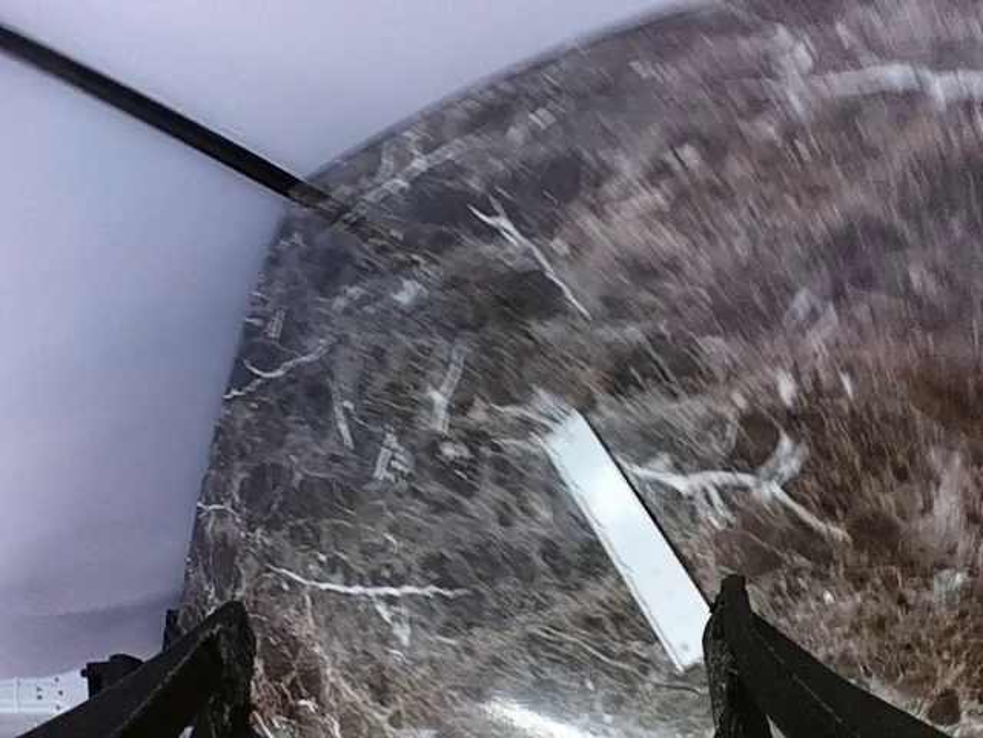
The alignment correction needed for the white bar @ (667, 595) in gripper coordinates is 9.3 centimeters to the right and 11.3 centimeters down.
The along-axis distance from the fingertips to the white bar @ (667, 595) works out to 10.0 centimeters.
